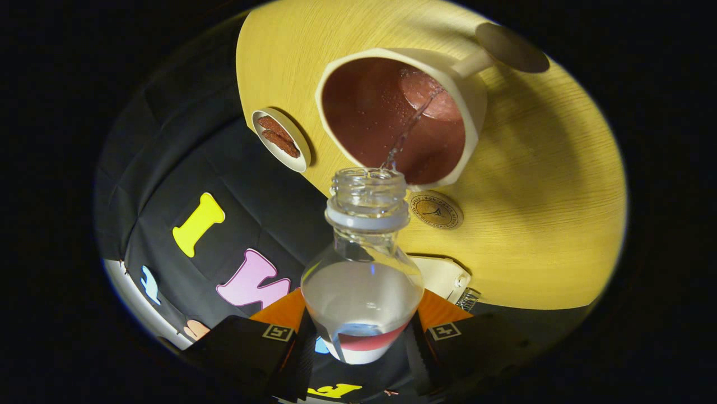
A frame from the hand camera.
In the actual world, the small round coaster near <436, 210> is how far from point <491, 293>? Tell me briefly. roughly 42.9 centimeters
Can you see whether point <308, 207> or point <491, 293> is farther from the camera? Answer in a sentence. Point <308, 207> sits farther back.
what is distance of point <510, 194> to the camera
Answer in a sentence. That's 16.3 centimeters.
how about the small round coaster near <436, 210>, is it farther than 40 centimeters from the camera
Write 1 for yes and 0 for no. 0
What's the extra depth of point <304, 187> beyond point <503, 298>? Tell me briefly. Just about 28.9 centimeters.
What is the depth value of the small dish near <281, 139>? Tell me briefly. 37.8 centimeters.
